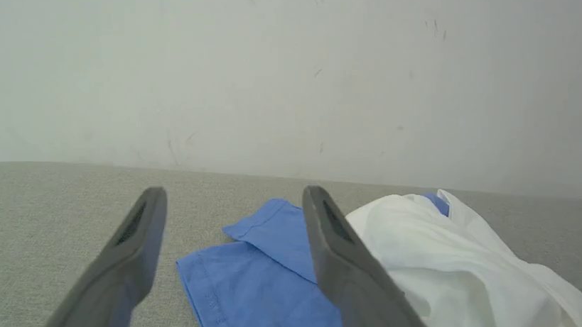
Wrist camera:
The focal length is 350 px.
<question>camera to pixel 241,80 distance pls
Tell me briefly.</question>
<answer>About 555 mm.</answer>
<question>For the log: distance between pixel 178,18 and pixel 241,80? Tell me briefly.</question>
<answer>The distance is about 134 mm.</answer>
<question>pixel 360,29 further from lens than pixel 382,145
Return a boolean.</question>
<answer>false</answer>
<question>What's the camera's distance to pixel 237,266? Tell me briefly.</question>
<answer>The depth is 294 mm.</answer>
<question>Range to pixel 126,27? Tell me briefly.</question>
<answer>Maybe 496 mm.</answer>
<question>Report the point-to-point distance between pixel 382,145 and pixel 360,29. Tell me briefly.</question>
<answer>Close to 204 mm.</answer>
